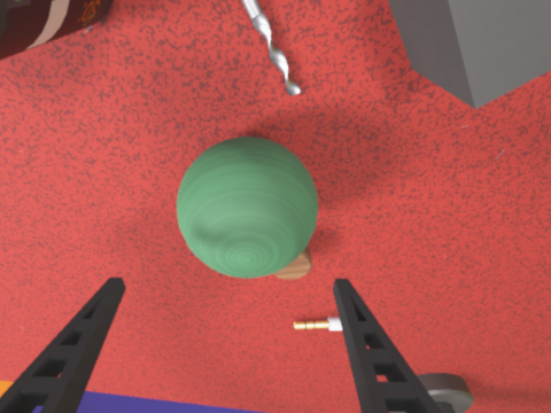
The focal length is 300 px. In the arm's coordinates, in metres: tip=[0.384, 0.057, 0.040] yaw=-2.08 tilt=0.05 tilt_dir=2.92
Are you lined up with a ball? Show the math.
Ball: at (247, 207)
Going straight down, the gripper lands at: (230, 249)
Error right in the image: about 0.006 m
Error up in the image: about 0.015 m
Image right, in the arm's axes = (cos(yaw), sin(yaw)) = (cos(-2.08), sin(-2.08)) = (-0.487, -0.873)
Image up, in the arm's axes = (-sin(yaw), cos(yaw)) = (0.873, -0.487)
Move = error right * image right + error up * image up = 0.006 * (-0.487, -0.873) + 0.015 * (0.873, -0.487) = (0.010, -0.013) m
Target = tip + move = (0.384, 0.057) + (0.010, -0.013) = (0.394, 0.044) m
Distance to move = sqrt(0.010^2 + (-0.013)^2) = 0.016 m
Lined up (within 0.02 m)? 0.016 < 0.02, so yes
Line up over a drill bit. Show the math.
Drill bit: at (273, 48)
Going straight down, the gripper lands at: (230, 249)
Error right in the image: about 0.018 m
Error up in the image: about 0.058 m
Image right, in the arm's axes = (cos(yaw), sin(yaw)) = (cos(-2.08), sin(-2.08)) = (-0.487, -0.873)
Image up, in the arm's axes = (-sin(yaw), cos(yaw)) = (0.873, -0.487)
Move = error right * image right + error up * image up = 0.018 * (-0.487, -0.873) + 0.058 * (0.873, -0.487) = (0.042, -0.044) m
Target = tip + move = (0.384, 0.057) + (0.042, -0.044) = (0.426, 0.013) m
Distance to move = sqrt(0.042^2 + (-0.044)^2) = 0.061 m
Already lined up (within 0.02 m)? 0.061 >= 0.02, so no
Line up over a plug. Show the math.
Plug: at (328, 322)
Going straight down, the gripper lands at: (230, 249)
Error right in the image: about 0.072 m
Error up in the image: about -0.154 m
Image right, in the arm's axes = (cos(yaw), sin(yaw)) = (cos(-2.08), sin(-2.08)) = (-0.487, -0.873)
Image up, in the arm's axes = (-sin(yaw), cos(yaw)) = (0.873, -0.487)
Move = error right * image right + error up * image up = 0.072 * (-0.487, -0.873) + (-0.154) * (0.873, -0.487) = (-0.170, 0.012) m
Target = tip + move = (0.384, 0.057) + (-0.170, 0.012) = (0.214, 0.069) m
Distance to move = sqrt((-0.170)^2 + 0.012^2) = 0.170 m
Already lined up (within 0.02 m)? 0.170 >= 0.02, so no
